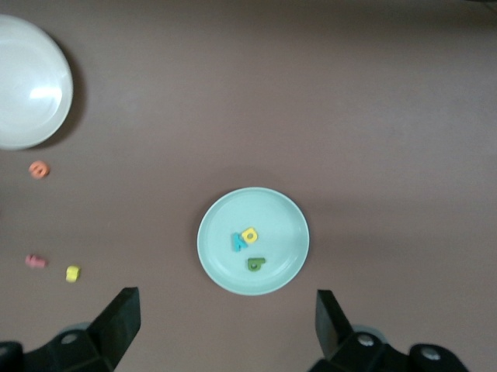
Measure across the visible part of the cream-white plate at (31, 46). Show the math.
Actual span ~ 18.6 cm
Opposite edges: (36, 26), (36, 144)
Span in the image = 144 - 26 = 118 px
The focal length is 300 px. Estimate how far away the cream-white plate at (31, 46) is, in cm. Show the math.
Depth = focal length * actual span / span in the image = 300 * 18.6 / 118 = 47.3 cm
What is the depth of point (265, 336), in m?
0.59
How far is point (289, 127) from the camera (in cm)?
53.3
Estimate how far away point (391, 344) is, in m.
0.60
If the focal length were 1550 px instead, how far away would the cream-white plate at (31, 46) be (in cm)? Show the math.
Depth = focal length * actual span / span in the image = 1550 * 18.6 / 118 = 244.3 cm
